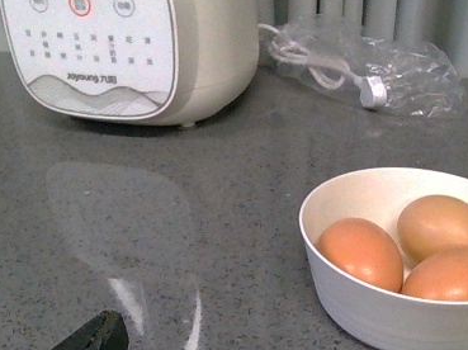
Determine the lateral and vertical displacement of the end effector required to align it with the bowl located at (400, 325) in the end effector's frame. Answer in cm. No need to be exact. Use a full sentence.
The sideways and vertical offset from the gripper's axis to the bowl located at (400, 325) is 4 cm to the right and 7 cm down.
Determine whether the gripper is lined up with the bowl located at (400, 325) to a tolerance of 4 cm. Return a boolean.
false
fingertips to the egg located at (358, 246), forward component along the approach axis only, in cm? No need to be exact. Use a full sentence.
The egg located at (358, 246) lies ahead of the gripper tips, along the gripper axis, by 12 cm.
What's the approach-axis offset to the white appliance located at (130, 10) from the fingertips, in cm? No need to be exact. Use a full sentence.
The fingertips would draw level with the white appliance located at (130, 10) after a forward move of 33 cm.
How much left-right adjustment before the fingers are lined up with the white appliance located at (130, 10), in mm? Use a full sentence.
Lining my fingers up with the white appliance located at (130, 10) takes a sideways move of 122 mm to the left.
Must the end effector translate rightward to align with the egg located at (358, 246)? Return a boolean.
true
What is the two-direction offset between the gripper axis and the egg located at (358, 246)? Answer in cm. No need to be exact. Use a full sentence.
The in-plane displacement from the gripper axis to the egg located at (358, 246) amounts to 3 cm to the right and 6 cm down.
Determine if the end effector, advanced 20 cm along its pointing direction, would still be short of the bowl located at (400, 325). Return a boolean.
false
